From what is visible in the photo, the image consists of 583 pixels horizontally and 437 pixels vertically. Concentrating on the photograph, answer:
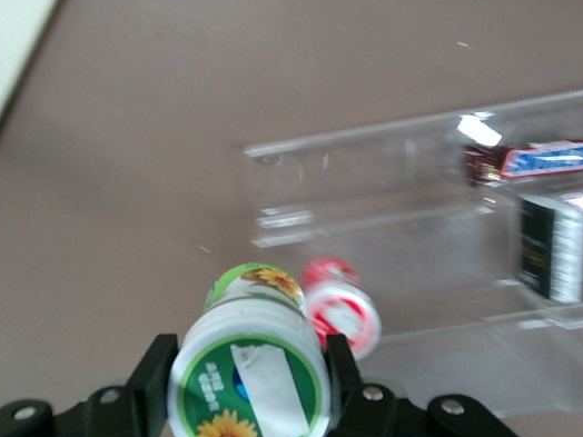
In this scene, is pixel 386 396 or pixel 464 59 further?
pixel 464 59

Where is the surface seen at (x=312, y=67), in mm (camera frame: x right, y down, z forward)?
(21, -157, 440)

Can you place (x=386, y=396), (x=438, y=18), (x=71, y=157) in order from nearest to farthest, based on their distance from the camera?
(x=386, y=396)
(x=438, y=18)
(x=71, y=157)

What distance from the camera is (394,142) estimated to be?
453 mm

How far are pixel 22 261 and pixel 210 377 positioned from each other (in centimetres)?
45.2

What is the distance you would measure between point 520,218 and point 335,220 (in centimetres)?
17.9

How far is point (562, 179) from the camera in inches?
16.93

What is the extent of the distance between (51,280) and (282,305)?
43.7cm

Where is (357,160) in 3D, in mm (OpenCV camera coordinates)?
(70, -62, 457)

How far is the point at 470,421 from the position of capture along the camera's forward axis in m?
0.096

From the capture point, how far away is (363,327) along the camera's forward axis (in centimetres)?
31.1

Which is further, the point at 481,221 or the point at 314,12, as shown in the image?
the point at 481,221

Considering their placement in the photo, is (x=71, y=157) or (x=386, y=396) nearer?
(x=386, y=396)

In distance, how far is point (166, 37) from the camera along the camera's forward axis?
17.16 inches

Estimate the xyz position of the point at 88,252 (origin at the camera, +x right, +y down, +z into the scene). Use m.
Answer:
(-0.232, 0.039, 0.483)

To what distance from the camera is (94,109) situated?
45.2cm

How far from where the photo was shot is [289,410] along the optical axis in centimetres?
13.9

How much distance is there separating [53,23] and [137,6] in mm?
92

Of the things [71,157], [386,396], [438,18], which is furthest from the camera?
[71,157]

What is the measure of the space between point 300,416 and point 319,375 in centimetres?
1.5

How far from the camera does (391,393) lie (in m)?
0.108

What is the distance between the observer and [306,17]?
430 mm

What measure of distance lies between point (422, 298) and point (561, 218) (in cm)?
19.2
